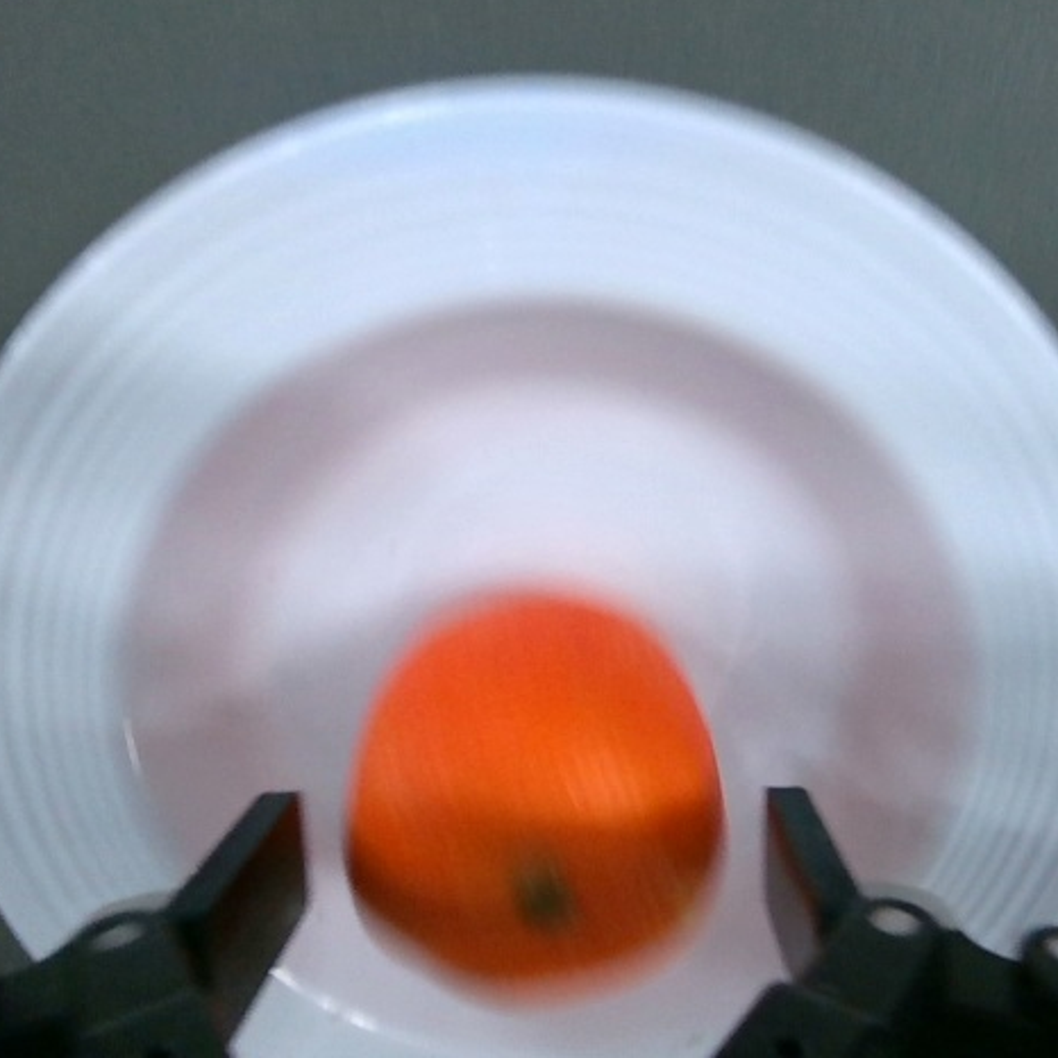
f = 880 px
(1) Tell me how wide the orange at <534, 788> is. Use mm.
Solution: It measures about 61 mm.
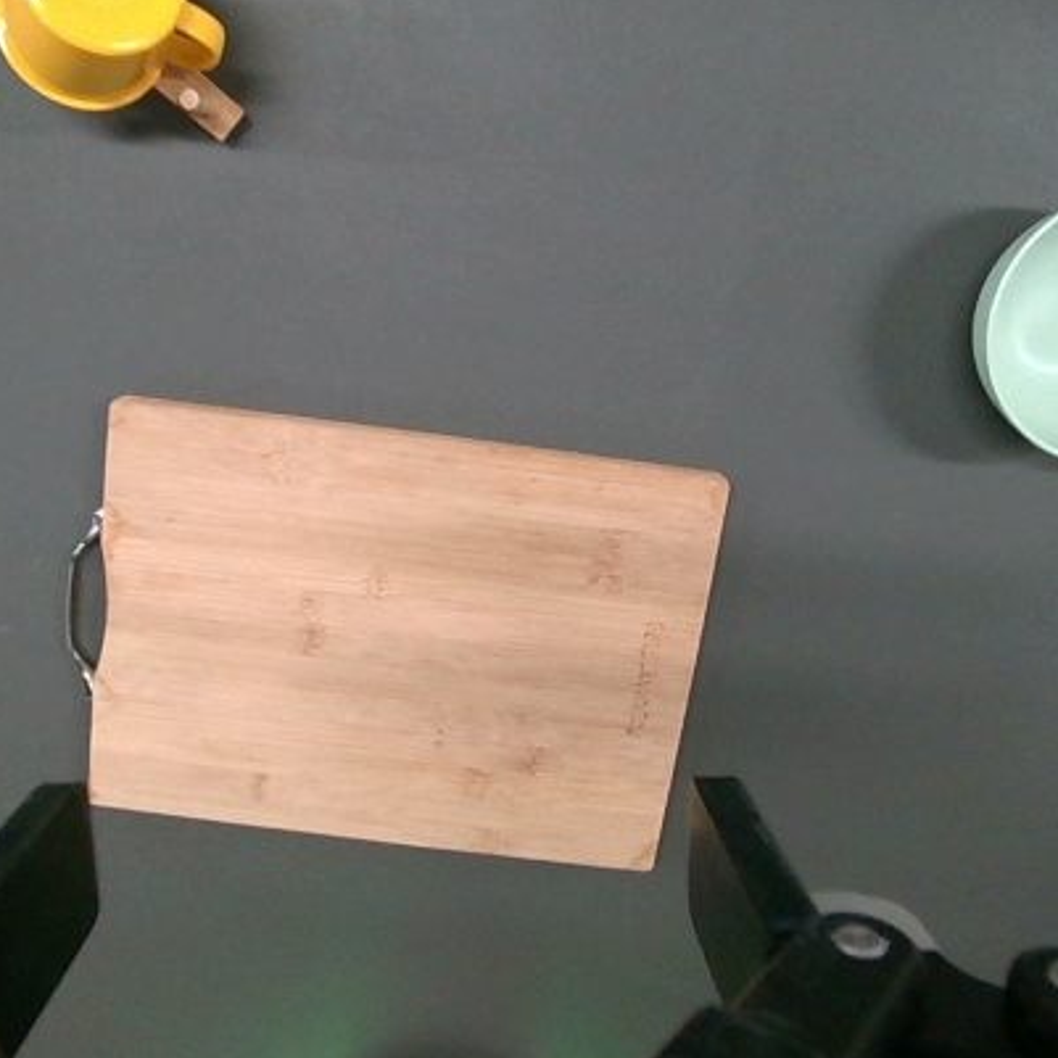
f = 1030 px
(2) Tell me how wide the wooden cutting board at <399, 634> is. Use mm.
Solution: It measures about 325 mm.
